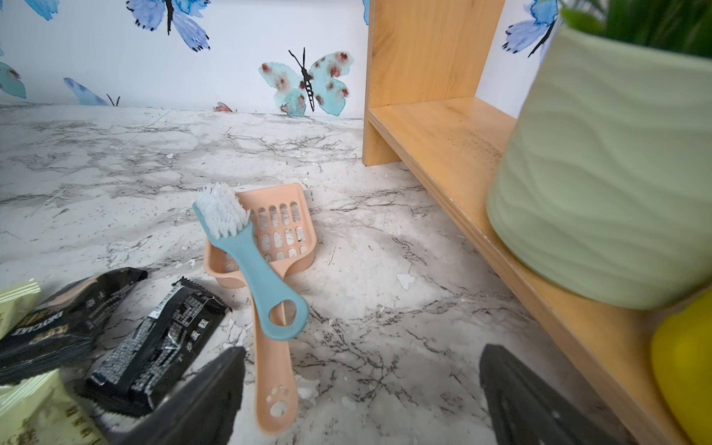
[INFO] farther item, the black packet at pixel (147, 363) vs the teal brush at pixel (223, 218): teal brush
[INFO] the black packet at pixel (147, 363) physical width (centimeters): 4.1
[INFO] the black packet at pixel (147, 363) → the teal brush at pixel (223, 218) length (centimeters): 10.0
